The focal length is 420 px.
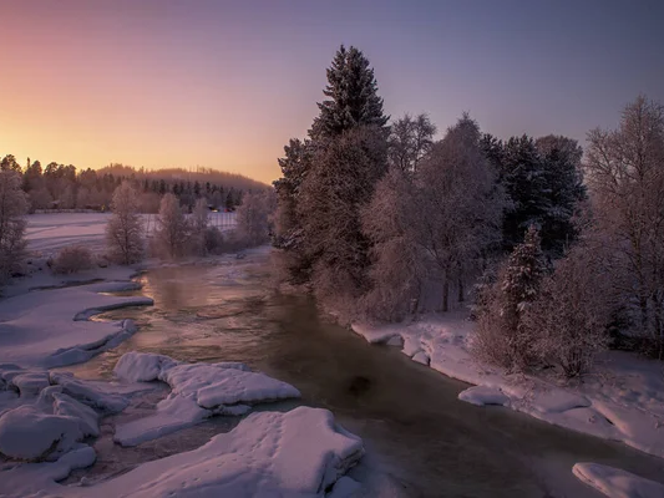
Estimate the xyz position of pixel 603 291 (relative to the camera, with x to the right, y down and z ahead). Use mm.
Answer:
(9766, 1544, 15157)

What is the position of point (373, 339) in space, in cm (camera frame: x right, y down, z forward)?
(220, 485, 2245)

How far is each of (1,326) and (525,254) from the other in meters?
24.6

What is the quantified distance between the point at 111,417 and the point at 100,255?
41762 millimetres

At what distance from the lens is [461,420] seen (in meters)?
14.0

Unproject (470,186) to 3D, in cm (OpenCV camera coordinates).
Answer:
(785, -358, 2384)

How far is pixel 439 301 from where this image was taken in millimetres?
26673

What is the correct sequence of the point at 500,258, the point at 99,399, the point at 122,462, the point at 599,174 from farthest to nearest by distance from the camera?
1. the point at 500,258
2. the point at 599,174
3. the point at 99,399
4. the point at 122,462

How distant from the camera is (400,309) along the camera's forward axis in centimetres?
2391

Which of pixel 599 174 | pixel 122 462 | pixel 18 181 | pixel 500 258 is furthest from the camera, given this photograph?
pixel 18 181

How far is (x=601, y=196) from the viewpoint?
16677mm

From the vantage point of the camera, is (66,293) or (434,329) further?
(66,293)

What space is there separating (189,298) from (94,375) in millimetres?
15300

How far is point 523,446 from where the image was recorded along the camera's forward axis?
40.7ft

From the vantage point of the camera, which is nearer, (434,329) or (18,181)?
(434,329)

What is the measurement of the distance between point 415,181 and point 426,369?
11658mm

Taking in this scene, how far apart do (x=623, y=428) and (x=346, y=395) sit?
8.78 meters

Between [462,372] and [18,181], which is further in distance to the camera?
[18,181]

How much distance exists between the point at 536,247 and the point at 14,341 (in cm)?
2370

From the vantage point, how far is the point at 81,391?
1390cm

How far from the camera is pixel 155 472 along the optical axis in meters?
10.0

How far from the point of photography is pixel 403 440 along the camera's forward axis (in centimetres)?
1267

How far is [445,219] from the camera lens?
23729mm
